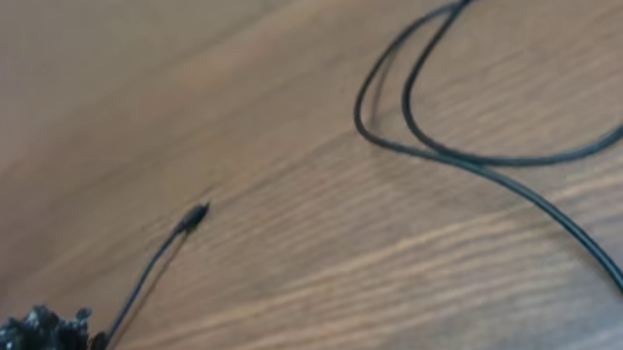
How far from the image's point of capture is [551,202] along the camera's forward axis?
0.929 ft

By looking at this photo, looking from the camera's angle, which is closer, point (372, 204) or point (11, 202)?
point (372, 204)

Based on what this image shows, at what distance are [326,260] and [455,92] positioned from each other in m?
0.140

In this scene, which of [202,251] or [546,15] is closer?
[546,15]

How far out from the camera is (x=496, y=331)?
0.258 meters

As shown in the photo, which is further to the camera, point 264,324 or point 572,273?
point 264,324

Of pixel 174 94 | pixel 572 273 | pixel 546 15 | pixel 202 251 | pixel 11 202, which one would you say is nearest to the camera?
pixel 572 273

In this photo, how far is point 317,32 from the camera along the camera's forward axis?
1.762 ft

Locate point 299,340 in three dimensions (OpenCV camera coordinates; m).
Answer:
(-0.005, 0.088, 0.317)

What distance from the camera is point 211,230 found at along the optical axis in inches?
16.68

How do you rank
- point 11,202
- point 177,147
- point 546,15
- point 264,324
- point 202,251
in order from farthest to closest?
point 11,202, point 177,147, point 202,251, point 546,15, point 264,324

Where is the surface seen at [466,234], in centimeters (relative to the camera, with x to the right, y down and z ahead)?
(8.2, 3.1, 30.0)

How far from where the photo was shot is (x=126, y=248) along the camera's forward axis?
470 millimetres

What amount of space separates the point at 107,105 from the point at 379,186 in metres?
0.452

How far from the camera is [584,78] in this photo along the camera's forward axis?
321 mm

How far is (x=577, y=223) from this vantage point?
26.8 cm

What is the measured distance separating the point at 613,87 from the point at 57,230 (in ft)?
1.588

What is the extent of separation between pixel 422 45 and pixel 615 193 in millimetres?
208

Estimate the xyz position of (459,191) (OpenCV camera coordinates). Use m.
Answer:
(0.084, 0.009, 0.320)

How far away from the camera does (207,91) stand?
580mm

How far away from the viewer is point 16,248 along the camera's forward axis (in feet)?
1.891

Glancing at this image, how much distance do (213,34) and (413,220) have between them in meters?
0.419

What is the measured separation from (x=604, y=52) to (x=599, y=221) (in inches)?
4.81
